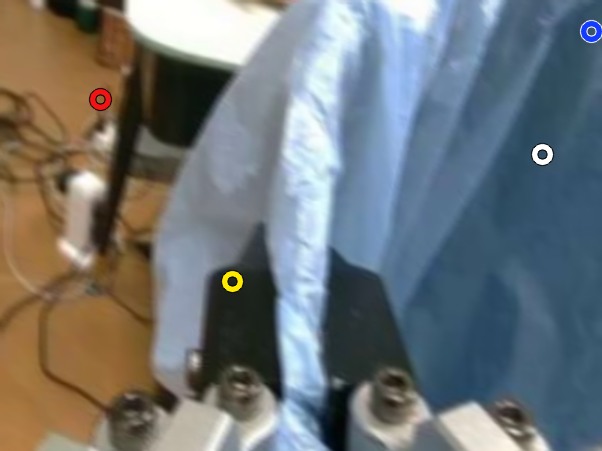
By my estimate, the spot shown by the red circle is 191 cm from the camera.
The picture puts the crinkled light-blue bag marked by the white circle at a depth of 20 cm.
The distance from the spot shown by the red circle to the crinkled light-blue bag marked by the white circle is 192 cm.
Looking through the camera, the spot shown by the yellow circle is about 11 cm away.
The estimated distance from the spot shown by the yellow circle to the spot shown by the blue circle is 14 cm.
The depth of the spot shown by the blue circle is 18 cm.
